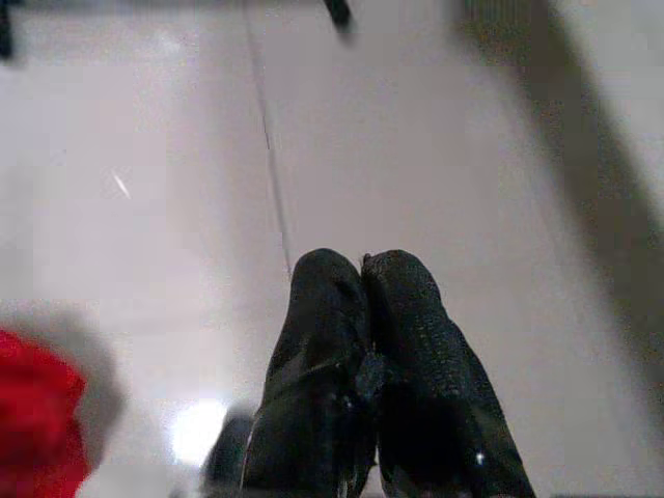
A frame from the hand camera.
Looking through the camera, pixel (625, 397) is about 823 mm away.
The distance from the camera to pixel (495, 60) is 913 mm.
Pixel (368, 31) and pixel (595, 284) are 717 mm apart.
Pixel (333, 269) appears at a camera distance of 78 mm.
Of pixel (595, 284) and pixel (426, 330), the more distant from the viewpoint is pixel (595, 284).
